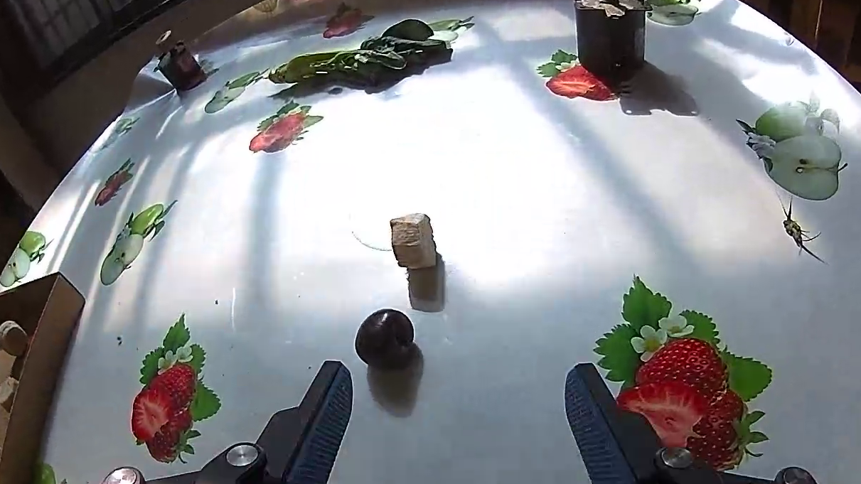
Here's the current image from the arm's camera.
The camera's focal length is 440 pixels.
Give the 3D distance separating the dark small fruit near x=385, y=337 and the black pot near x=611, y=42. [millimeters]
Approximately 268mm.

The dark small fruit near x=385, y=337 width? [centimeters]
Somewhere near 2.5cm.

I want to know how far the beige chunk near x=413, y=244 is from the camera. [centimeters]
The beige chunk near x=413, y=244 sits about 20.6cm away.

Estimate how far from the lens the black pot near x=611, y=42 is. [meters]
0.289m from the camera.

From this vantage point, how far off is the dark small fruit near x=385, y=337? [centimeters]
About 18.1cm from the camera.

